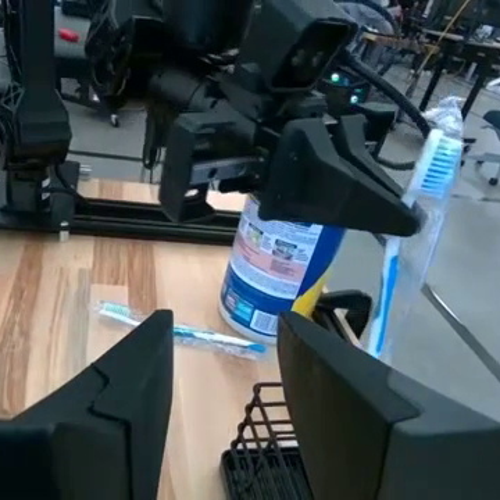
<question>The blue-bristled toothbrush at 407,252 — left of the gripper or not? Answer yes or no.</question>
<answer>no</answer>
<question>From the wrist camera view, how far is the plastic-wrapped toothbrush at 197,338 from the fingertips (inches)?</question>
<answer>15.4 in</answer>
<question>Is the blue-bristled toothbrush at 407,252 still farther away than 8 in along the line the tool tip is pointing? Answer yes or no.</question>
<answer>no</answer>
